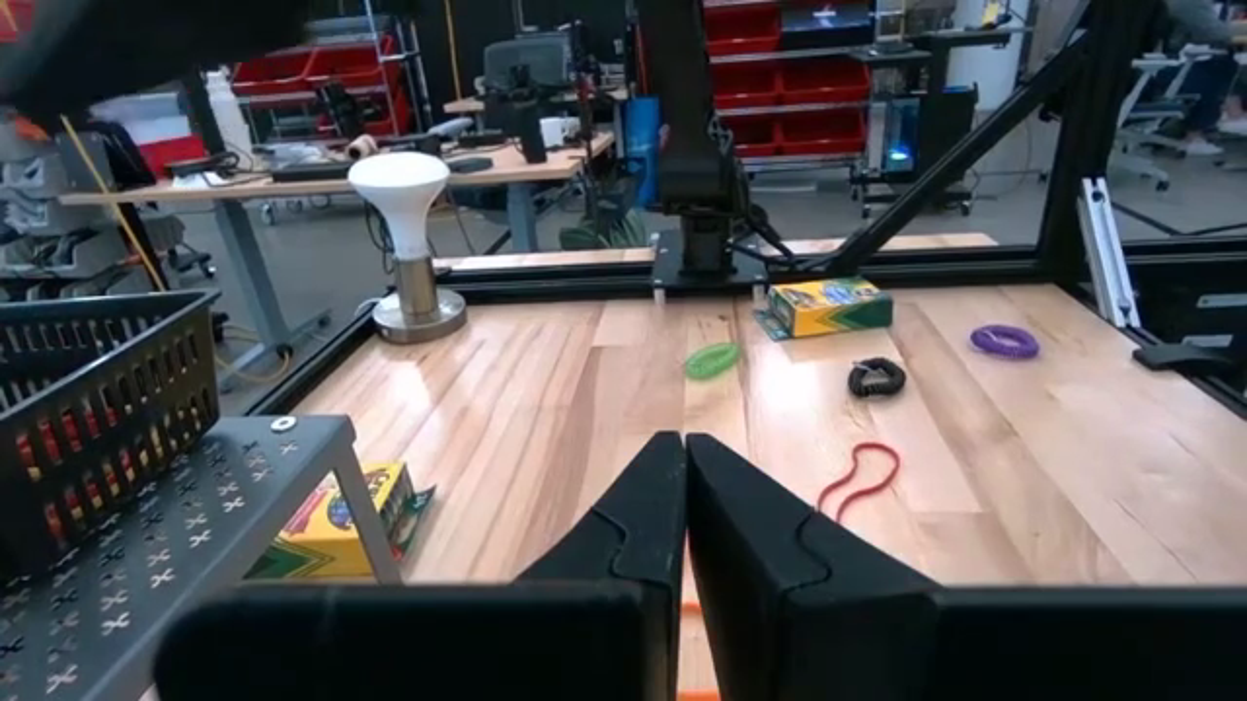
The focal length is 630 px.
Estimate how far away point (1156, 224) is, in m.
2.935
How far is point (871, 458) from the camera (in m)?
0.420
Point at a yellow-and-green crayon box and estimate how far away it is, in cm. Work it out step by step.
Pixel: (842, 304)
Edge pixels: (771, 313), (893, 300)
Size in pixels = sqrt((893 - 771)**2 + (313 - 300)**2) = 123 px
Physical size ~ 11.2 cm
Distance = focal length * physical size / size in pixels = 630 * 11.2 / 123 = 57.4 cm
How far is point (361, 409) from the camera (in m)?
0.540
